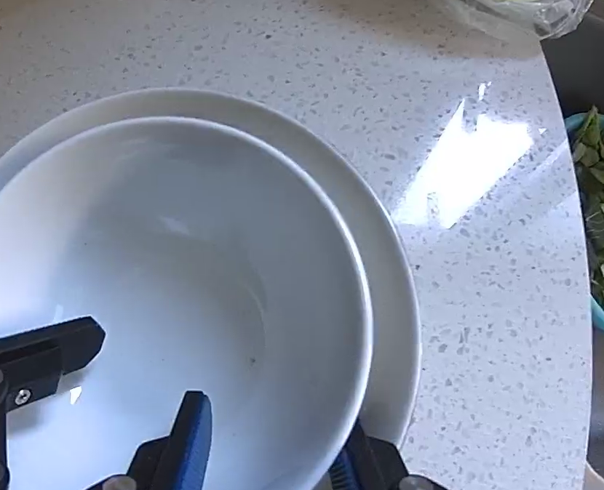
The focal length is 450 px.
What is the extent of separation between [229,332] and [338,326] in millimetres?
44

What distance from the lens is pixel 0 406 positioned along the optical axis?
81mm

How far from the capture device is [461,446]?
159 mm

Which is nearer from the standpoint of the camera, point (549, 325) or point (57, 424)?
point (57, 424)

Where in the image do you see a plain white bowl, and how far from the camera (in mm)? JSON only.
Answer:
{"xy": [175, 251], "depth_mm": 154}

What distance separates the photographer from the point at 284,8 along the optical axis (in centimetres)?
22.3

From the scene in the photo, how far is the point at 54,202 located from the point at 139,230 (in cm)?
3.3

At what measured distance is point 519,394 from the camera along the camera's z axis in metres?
0.166

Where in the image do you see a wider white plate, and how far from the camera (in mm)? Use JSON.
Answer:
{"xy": [397, 310], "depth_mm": 126}

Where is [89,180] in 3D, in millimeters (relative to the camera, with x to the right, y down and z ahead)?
(-73, -24, 141)

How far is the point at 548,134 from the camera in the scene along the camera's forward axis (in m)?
0.210

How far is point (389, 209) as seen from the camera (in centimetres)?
18.8

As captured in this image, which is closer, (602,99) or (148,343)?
(148,343)

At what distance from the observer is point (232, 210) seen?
0.144 m

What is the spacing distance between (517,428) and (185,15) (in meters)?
0.261

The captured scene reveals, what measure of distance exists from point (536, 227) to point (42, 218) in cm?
20.9

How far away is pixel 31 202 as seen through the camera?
0.136 meters

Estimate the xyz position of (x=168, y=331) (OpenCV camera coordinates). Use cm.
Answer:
(-4.8, 3.0, 15.3)
